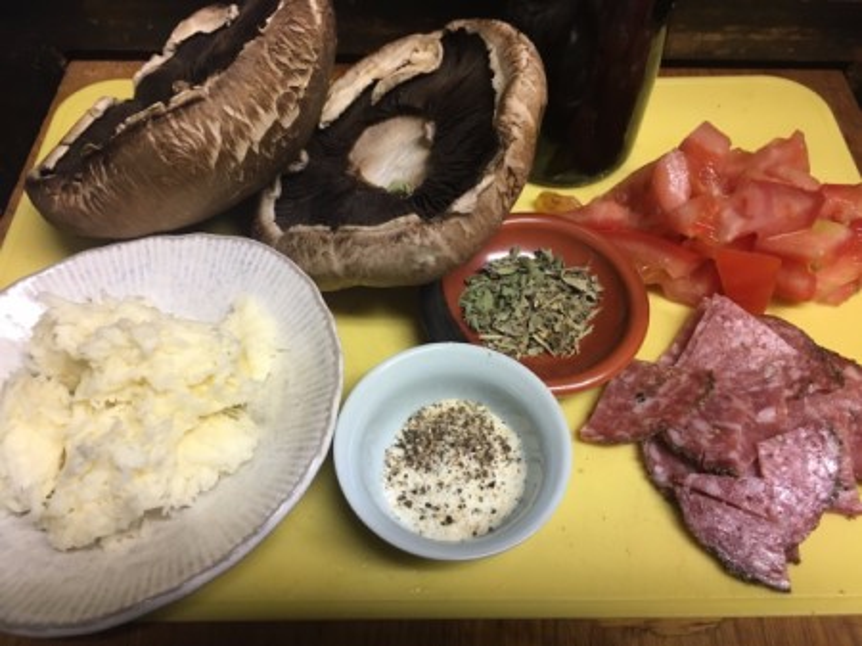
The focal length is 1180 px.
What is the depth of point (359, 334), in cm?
47.6
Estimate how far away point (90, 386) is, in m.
0.399
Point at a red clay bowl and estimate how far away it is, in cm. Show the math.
Pixel: (573, 252)
Edges: (426, 286), (646, 324)
Size in the image = √((646 - 426)² + (324 - 286)²) = 223 px
Real size ≈ 8.7 cm
Depth = focal length × real size / size in the image = 1180 × 8.7 / 223 = 46.0 cm
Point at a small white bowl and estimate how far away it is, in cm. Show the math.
Pixel: (435, 386)
Edges: (336, 430), (571, 449)
Size in the image = √((571 - 336)² + (449 - 430)²) = 236 px
Real size ≈ 8.4 cm
Depth = focal length × real size / size in the image = 1180 × 8.4 / 236 = 42.0 cm
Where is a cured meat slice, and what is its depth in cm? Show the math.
Pixel: (765, 505)
Edges: (709, 551), (839, 441)
Size in the image = √((839 - 709)² + (551 - 441)²) = 170 px
Real size ≈ 6.0 cm
Depth = focal length × real size / size in the image = 1180 × 6.0 / 170 = 41.6 cm
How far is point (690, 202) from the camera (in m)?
0.477
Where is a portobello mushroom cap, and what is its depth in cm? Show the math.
Pixel: (412, 158)
Edges: (301, 265), (531, 43)
Size in the image = √((531 - 301)² + (265 - 43)²) = 320 px
Real size ≈ 12.5 cm
Depth = focal length × real size / size in the image = 1180 × 12.5 / 320 = 46.1 cm
